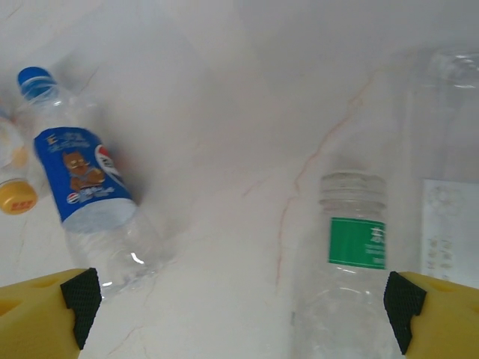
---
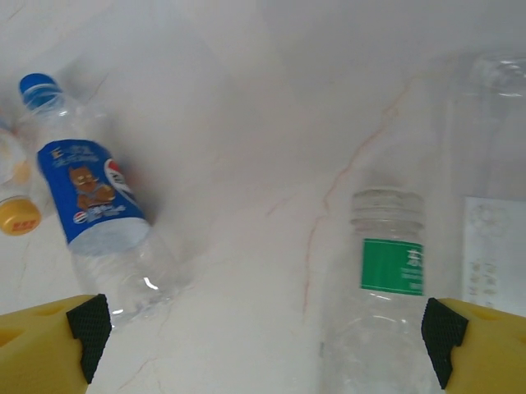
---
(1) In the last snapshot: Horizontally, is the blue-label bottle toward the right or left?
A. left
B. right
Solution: A.
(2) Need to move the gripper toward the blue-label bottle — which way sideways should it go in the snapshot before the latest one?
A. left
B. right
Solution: A.
